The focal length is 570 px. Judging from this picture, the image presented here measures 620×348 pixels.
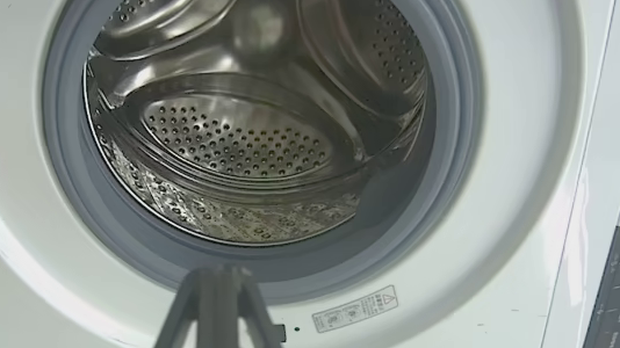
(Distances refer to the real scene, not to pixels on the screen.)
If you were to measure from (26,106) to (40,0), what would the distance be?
83mm

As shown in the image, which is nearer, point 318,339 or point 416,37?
point 416,37

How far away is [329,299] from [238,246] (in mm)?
100

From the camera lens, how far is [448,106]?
462 millimetres

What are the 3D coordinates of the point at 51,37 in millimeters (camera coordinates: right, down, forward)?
(-198, -106, 430)

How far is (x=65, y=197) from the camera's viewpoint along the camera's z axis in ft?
1.57

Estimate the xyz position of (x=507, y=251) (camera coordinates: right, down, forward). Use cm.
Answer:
(16.6, 6.7, 50.4)

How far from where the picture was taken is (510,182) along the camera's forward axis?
48.6cm

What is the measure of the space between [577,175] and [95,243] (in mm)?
405

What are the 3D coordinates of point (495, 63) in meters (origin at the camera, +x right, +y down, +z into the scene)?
(0.132, -0.079, 0.449)

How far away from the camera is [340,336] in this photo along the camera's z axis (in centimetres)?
54.6

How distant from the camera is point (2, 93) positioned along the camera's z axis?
438 mm

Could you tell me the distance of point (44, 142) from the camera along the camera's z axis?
45.8cm

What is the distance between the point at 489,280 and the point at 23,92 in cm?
41.9

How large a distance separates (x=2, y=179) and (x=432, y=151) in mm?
360

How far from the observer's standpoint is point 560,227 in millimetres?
492

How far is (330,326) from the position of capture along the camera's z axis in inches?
21.31

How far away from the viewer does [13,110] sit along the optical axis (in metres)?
0.44

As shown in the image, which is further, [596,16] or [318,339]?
[318,339]

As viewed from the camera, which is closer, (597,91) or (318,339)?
(597,91)

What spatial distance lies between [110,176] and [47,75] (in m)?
0.11
